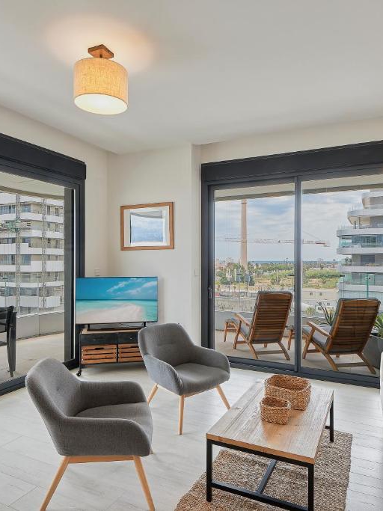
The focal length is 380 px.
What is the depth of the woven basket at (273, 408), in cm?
208.2
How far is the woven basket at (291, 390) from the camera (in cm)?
235.0
